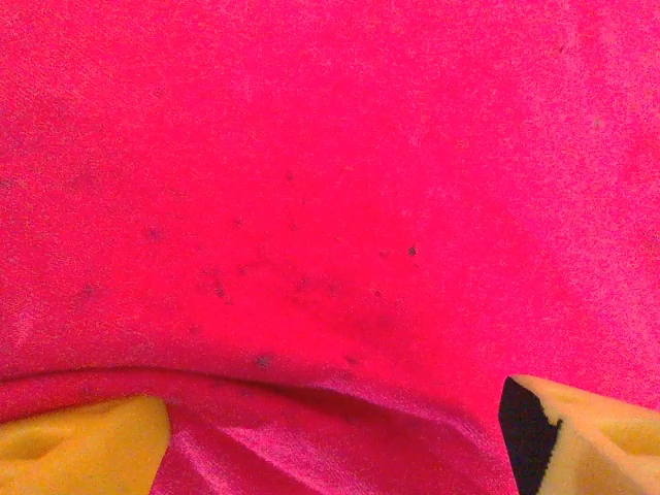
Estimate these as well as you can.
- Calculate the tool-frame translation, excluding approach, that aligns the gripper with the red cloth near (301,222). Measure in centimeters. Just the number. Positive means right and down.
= [-0.7, -3.5]
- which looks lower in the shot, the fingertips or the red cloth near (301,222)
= the fingertips
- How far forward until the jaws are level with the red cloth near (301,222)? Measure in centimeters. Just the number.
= 2.3
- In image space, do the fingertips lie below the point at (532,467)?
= no
